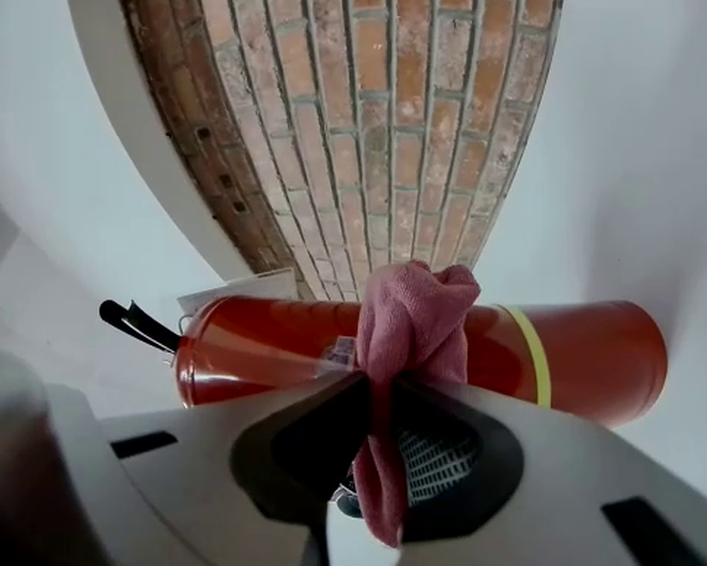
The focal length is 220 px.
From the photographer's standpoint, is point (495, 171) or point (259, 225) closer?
point (495, 171)

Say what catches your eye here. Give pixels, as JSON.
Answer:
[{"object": "cylinder wall", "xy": [579, 354]}]

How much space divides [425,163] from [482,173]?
0.115m

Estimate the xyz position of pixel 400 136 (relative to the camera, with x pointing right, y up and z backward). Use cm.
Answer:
(7.7, 25.1, -32.6)

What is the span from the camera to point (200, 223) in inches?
18.13

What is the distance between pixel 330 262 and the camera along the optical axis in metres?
0.665

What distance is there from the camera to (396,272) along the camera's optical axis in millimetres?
106

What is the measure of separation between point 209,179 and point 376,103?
41.4cm

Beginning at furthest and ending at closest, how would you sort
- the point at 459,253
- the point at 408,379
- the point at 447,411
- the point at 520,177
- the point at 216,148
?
the point at 459,253 > the point at 216,148 > the point at 520,177 > the point at 408,379 > the point at 447,411

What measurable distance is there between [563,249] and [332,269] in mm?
591

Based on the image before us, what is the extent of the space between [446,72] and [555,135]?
0.617 ft

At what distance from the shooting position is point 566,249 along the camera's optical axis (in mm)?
216

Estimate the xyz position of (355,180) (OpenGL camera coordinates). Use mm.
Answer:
(1, 205, -417)

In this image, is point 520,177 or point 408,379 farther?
point 520,177

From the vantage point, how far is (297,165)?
407 millimetres

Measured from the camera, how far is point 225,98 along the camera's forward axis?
0.974ft

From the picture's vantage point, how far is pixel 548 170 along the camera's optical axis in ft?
0.764

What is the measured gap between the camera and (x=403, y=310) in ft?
0.333
